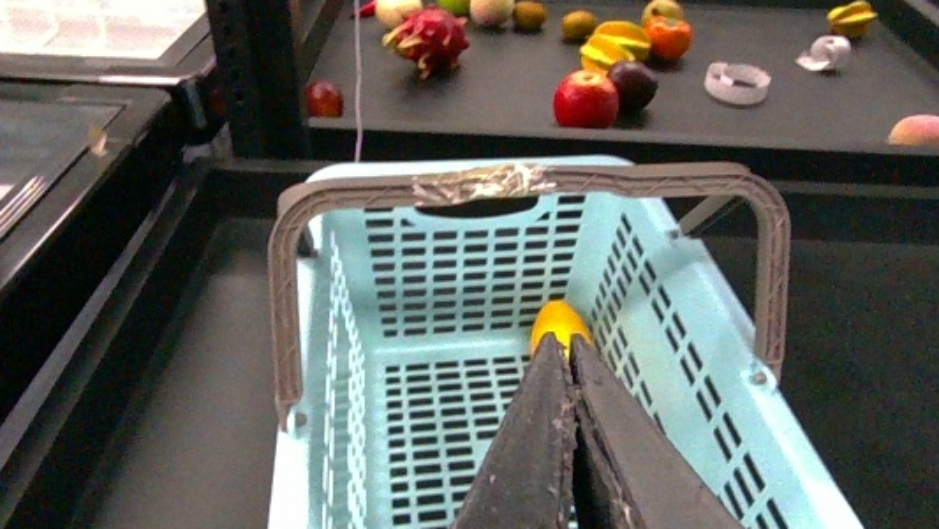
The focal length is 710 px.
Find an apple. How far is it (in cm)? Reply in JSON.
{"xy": [587, 101], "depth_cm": 103.9}
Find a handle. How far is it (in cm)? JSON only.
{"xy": [717, 180], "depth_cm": 39.9}
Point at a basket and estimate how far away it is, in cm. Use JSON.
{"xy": [407, 304], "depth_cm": 66.8}
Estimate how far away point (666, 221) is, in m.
0.555
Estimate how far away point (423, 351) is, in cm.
69.1
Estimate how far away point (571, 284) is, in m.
0.682
